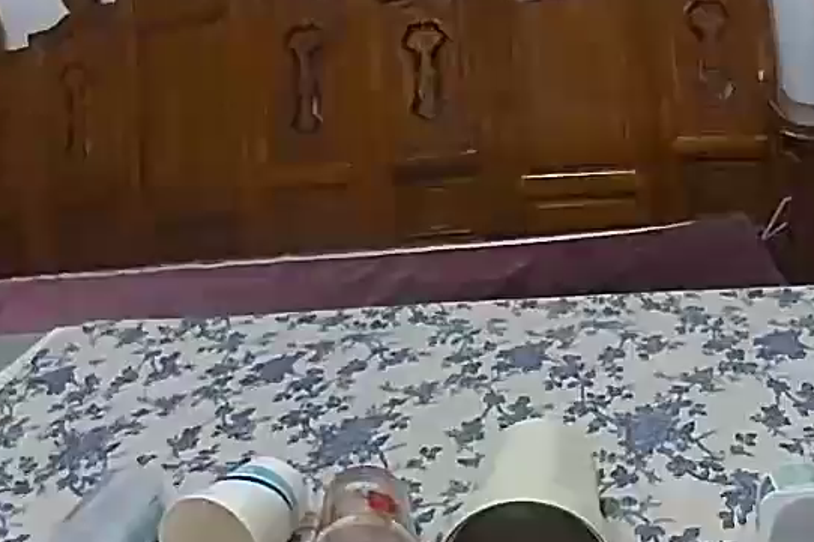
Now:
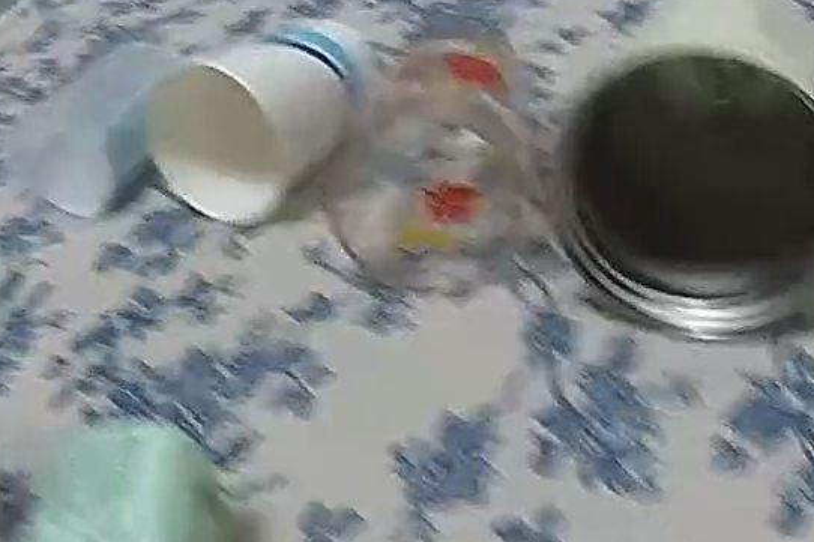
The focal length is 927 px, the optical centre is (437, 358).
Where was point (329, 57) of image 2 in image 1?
[275, 485]
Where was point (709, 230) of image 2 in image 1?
out of view
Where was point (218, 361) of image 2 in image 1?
out of view
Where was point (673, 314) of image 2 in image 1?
out of view
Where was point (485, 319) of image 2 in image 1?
out of view
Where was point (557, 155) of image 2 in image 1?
out of view
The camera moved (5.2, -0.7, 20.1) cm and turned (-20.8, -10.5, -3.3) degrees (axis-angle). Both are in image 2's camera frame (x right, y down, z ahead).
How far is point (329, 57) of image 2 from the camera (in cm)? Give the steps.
Same point in image 1: (275, 485)
Lens distortion: too large to triangulate
Depth by eye ≈ 36.9 cm
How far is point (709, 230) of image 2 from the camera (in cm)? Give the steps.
Same point in image 1: out of view, so can't triangulate
Depth by eye ≈ 28.6 cm
